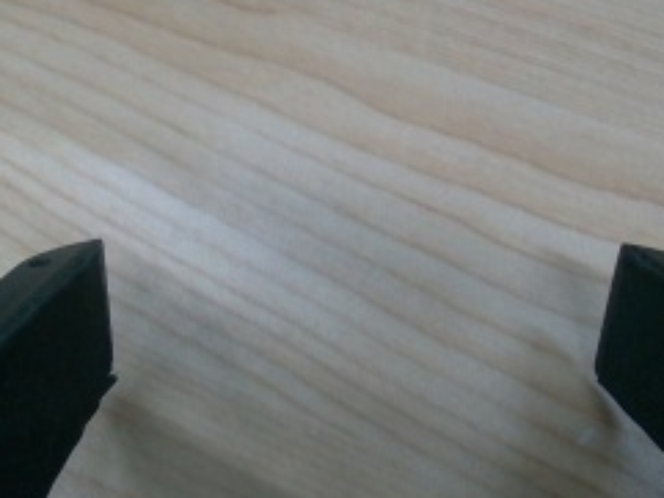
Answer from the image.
### How far off is point (163, 202) from whoever took this picture?
1: 122 millimeters
2: 236 millimeters
3: 459 millimeters
1

### Please determine how far apart point (296, 452) and point (549, 89) are.
1: 198 millimeters
2: 99 millimeters
3: 396 millimeters
2

### Which object has the greater depth, point (147, 273) or point (549, 89)?
1: point (549, 89)
2: point (147, 273)
1

### Is point (323, 265) nearer the camera than point (585, 45) is?
1: Yes
2: No
1

### How far away does point (296, 452) sit from the point where this was shot?
1: 193 millimeters
2: 50 millimeters
3: 98 millimeters
3

### How far does point (392, 125) lie from the point of view of this shot?
1: 228 millimeters
2: 133 millimeters
3: 78 millimeters
2

